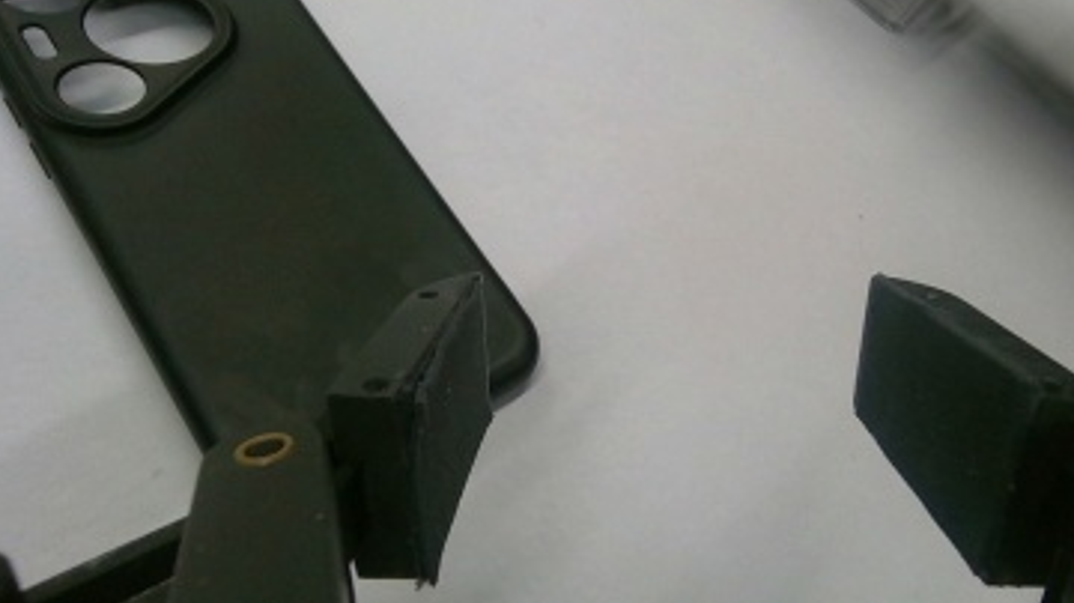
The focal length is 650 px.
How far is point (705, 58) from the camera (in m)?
0.258
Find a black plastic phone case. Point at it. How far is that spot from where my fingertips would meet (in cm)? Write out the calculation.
Where the fingertips would meet: pixel (667, 350), depth ≈ 11.2 cm
Black plastic phone case: pixel (264, 216), depth ≈ 15.7 cm
Forward = object depth − fingertip depth = 15.7 − 11.2 = 4.5 cm
Right of the fingertips ≈ -9.4 cm
Down from the fingertips ≈ -3.0 cm
Distance = √(forward² + right² + down²) = √(4.5² + (-9.4)² + (-3.0)²) = 10.8 cm
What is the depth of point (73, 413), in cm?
13.3
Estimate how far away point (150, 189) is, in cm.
15.1
